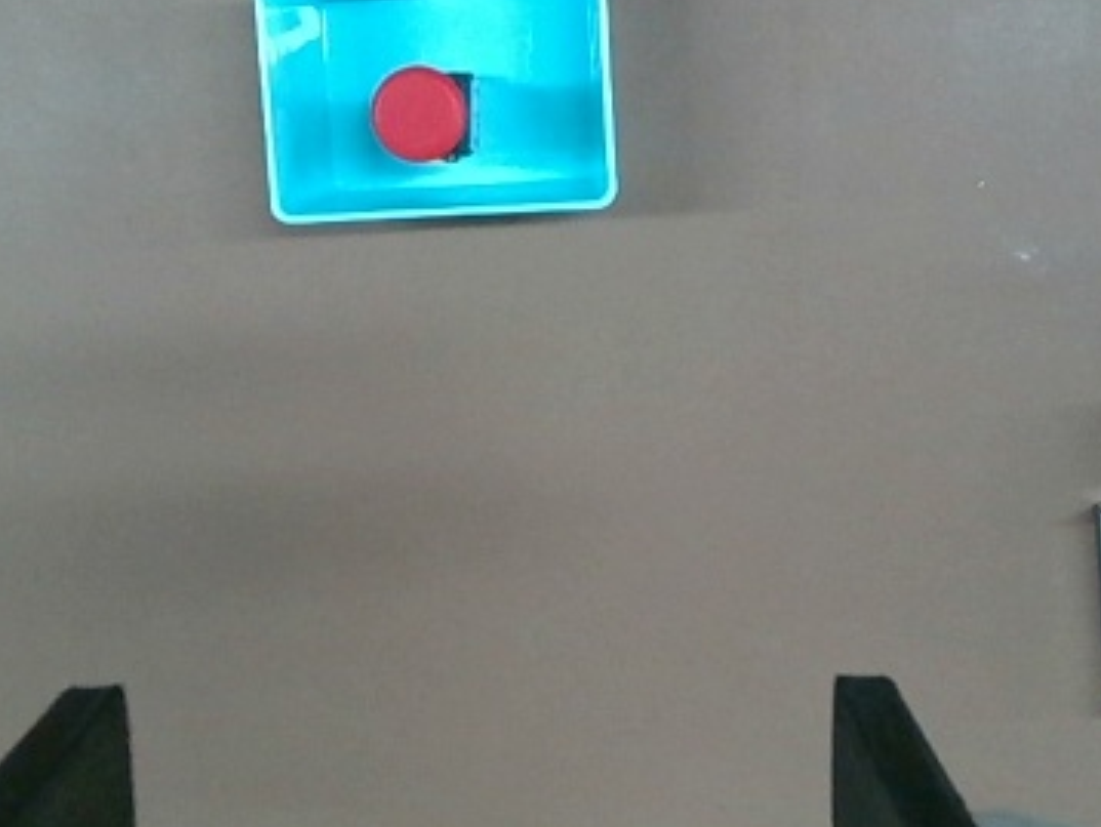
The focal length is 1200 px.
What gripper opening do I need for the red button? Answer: 4 cm
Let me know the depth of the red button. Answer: 45 cm
